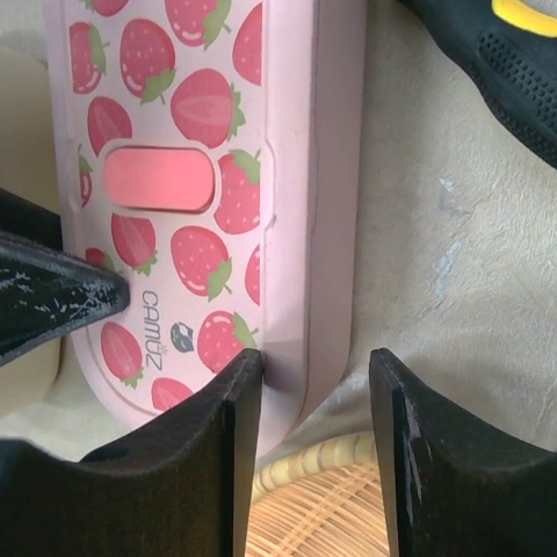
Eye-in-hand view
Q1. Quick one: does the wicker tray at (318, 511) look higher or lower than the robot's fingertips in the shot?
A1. lower

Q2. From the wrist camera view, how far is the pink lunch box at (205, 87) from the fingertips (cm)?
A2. 8.8 centimeters

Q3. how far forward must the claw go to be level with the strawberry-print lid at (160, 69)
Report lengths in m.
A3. 0.064 meters

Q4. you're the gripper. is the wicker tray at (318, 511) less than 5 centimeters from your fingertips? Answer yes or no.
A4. no

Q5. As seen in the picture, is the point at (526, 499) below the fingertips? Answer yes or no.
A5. yes

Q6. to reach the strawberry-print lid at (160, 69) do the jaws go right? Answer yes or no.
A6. no

